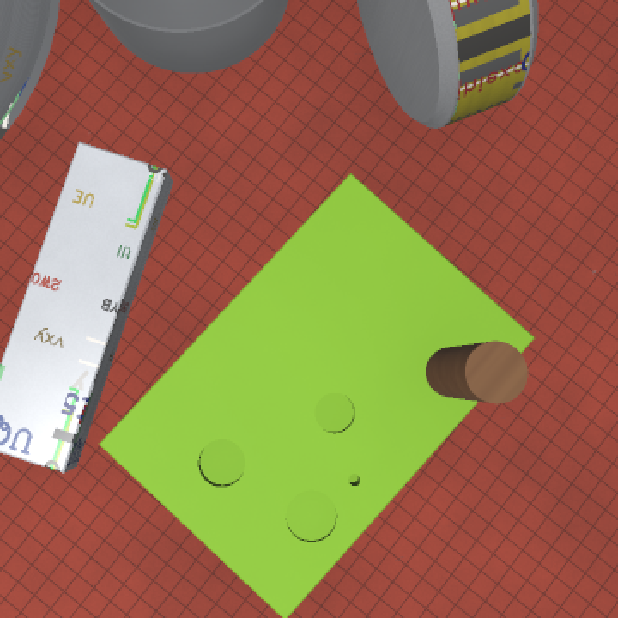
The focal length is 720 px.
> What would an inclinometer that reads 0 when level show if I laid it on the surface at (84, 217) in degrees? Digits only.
0
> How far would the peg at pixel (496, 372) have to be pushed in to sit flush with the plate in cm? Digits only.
5.6
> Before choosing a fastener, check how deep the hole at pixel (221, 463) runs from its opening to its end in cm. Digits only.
0.6
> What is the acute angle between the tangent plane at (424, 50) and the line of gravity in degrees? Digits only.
0
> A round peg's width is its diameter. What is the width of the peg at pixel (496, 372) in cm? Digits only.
1.9
